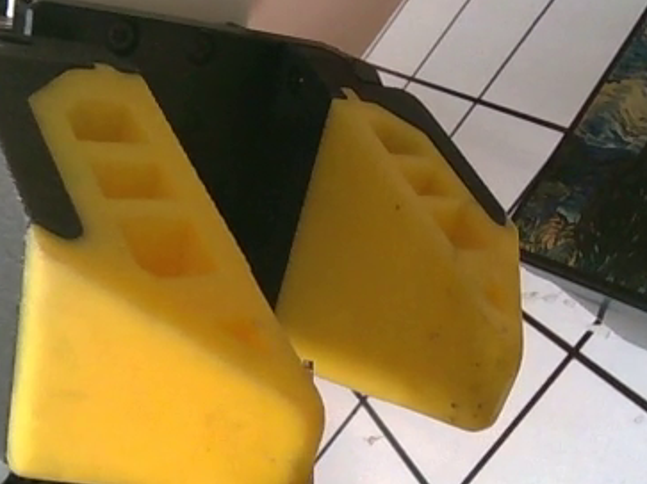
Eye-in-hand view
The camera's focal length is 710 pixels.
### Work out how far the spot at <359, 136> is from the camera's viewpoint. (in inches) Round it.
5

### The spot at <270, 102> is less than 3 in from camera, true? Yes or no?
No.

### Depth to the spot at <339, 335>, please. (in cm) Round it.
13

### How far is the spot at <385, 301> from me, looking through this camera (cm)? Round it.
12

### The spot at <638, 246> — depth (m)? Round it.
0.23

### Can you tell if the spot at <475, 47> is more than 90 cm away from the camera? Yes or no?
No.

